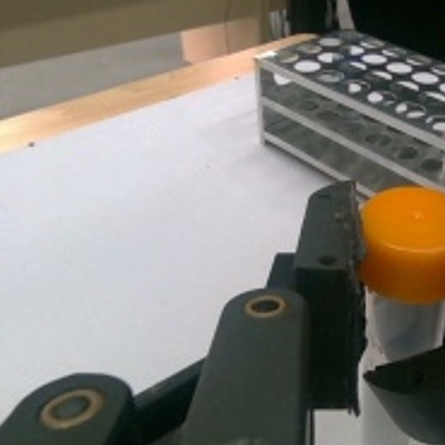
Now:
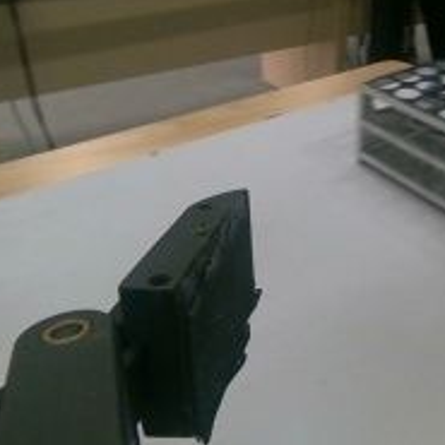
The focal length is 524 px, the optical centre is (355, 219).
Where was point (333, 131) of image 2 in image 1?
[237, 110]
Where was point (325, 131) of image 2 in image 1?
[229, 111]
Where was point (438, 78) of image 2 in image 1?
[342, 49]
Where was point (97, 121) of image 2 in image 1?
[1, 111]
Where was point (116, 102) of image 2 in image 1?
[22, 89]
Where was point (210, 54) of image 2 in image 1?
[120, 33]
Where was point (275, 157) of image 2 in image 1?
[172, 142]
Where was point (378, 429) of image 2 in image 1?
hidden
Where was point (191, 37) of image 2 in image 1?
[97, 15]
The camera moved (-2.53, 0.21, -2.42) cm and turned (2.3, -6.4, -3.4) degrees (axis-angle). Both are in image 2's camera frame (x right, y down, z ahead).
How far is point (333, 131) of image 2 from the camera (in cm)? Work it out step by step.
Match in image 1: (237, 110)
Lens distortion: small
Corrected for the turn = (237, 110) rotated by (-2.3, 6.4, 3.4) degrees = (304, 129)
Disparity in x = 304 − 333 = -29 px
Pixels from centre = 304 − 355 = -51 px
Depth = (focal length × move right − pixels from centre × move ahead) ÷ disparity = (524 × (-2.53) − (-51) × (-2.42)) ÷ (-29) = (-1325.72 − 123.42) ÷ (-29) = -1449.14 ÷ (-29) = 50.0 cm
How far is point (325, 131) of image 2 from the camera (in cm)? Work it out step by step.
Match in image 1: (229, 111)
Lens distortion: small
Corrected for the turn = (229, 111) rotated by (-2.3, 6.4, 3.4) degrees = (296, 129)
Disparity in x = 296 − 325 = -29 px
Pixels from centre = 296 − 355 = -59 px
Depth = (focal length × move right − pixels from centre × move ahead) ÷ disparity = (524 × (-2.53) − (-59) × (-2.42)) ÷ (-29) = (-1325.72 − 142.78) ÷ (-29) = -1468.5 ÷ (-29) = 50.6 cm
